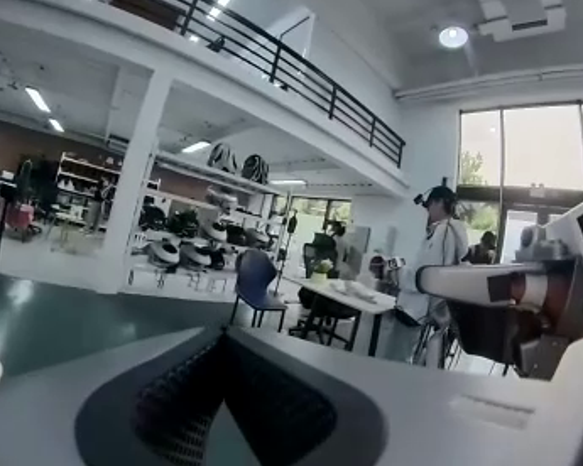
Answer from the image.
The spot at (357, 260) sits 17.6 feet from the camera.
Straight-line distance, the spot at (193, 287) to the spot at (149, 98): 8.0 feet.
The depth of the spot at (193, 287) is 10.8 feet.
Going straight from the spot at (321, 368) to the spot at (357, 260) covers 18.0 feet.
